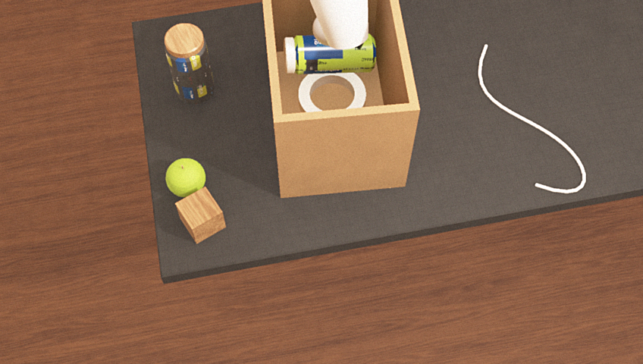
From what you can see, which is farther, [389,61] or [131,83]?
[131,83]

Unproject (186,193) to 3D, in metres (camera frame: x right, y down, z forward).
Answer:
(-0.210, 0.018, 1.265)

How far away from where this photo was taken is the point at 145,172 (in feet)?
7.71

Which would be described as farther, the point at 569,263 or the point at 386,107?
the point at 569,263

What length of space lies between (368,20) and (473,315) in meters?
1.04

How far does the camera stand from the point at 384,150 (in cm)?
120.1

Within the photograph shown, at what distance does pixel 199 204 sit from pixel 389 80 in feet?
1.16

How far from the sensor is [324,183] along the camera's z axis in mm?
1272

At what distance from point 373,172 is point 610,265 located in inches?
47.74

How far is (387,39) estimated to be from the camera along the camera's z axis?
1274 millimetres

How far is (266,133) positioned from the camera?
1356 mm

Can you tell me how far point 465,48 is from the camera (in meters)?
1.44

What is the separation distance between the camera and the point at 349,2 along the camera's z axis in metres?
1.19

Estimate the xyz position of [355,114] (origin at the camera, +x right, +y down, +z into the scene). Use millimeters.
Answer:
(46, -92, 1112)

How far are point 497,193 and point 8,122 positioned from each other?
1670 mm

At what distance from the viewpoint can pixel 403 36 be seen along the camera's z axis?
3.860ft

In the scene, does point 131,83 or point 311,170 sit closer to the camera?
point 311,170

